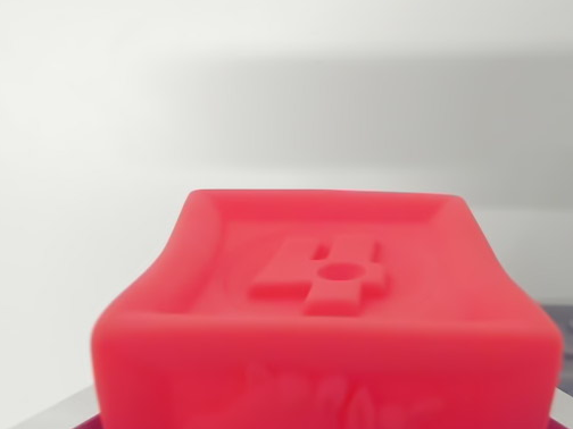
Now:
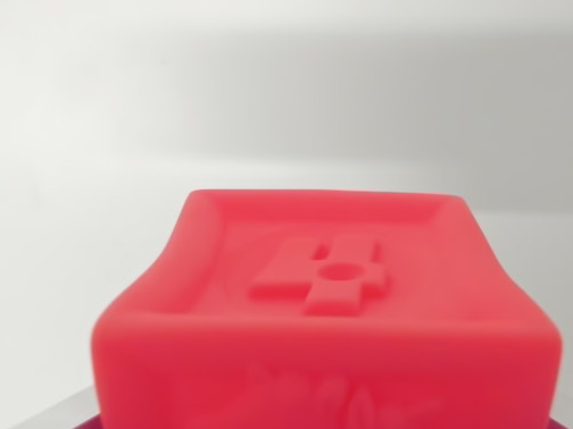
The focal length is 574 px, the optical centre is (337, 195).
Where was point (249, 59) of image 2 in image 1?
out of view
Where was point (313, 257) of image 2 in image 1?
moved
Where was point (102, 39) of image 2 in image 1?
out of view
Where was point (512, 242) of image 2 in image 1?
[323, 46]
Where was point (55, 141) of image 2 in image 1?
out of view
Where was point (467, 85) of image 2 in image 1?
out of view
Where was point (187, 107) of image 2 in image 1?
out of view
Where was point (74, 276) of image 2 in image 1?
out of view
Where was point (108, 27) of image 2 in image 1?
out of view
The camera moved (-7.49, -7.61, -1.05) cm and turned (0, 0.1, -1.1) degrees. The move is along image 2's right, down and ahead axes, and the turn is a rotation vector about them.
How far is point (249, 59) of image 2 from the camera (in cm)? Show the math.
Match in image 1: out of view, so can't triangulate
Depth ≈ 21.2 cm
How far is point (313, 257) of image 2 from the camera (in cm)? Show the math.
Match in image 1: it moved, so can't triangulate
Depth ≈ 8.6 cm
